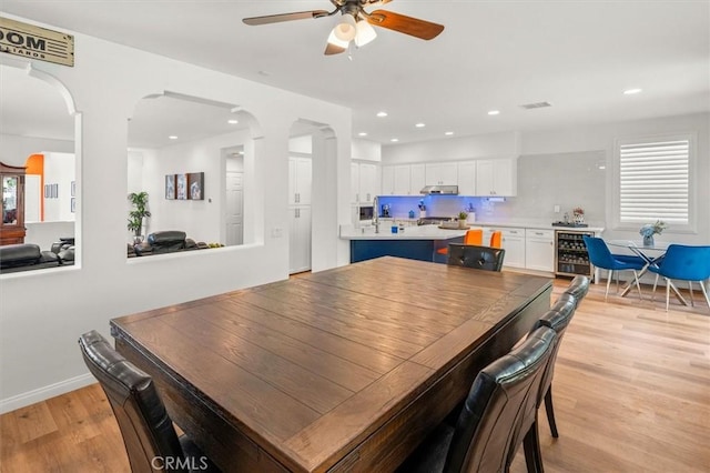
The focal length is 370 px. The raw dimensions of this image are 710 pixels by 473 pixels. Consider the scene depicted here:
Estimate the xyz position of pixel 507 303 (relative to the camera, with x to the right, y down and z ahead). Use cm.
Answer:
(78, 34, 191)

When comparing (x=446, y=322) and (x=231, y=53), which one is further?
(x=231, y=53)

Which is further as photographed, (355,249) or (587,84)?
(355,249)

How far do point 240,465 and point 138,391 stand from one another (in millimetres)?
320

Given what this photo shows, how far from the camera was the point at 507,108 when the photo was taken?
497cm

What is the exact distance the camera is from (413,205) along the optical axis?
28.4 ft

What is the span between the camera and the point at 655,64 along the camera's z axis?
3377 mm

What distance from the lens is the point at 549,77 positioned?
371cm

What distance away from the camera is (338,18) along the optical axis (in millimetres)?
2508

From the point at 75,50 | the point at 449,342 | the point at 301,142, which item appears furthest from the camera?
the point at 301,142

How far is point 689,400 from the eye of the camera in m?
2.60

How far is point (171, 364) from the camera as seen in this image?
121 centimetres

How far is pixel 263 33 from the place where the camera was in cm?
277

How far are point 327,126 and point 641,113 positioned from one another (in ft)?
14.8

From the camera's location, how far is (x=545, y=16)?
2502mm

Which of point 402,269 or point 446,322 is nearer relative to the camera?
point 446,322

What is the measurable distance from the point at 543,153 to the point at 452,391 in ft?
21.8

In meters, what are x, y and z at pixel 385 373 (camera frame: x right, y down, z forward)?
(0.09, 0.42, 1.15)

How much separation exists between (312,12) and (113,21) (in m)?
1.60

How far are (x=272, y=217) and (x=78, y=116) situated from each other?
1.87 meters

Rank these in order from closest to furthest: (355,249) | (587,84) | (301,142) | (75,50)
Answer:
(75,50)
(587,84)
(355,249)
(301,142)

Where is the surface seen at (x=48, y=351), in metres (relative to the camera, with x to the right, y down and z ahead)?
(-2.16, 0.81, 2.62)

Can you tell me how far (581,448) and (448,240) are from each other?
3520mm
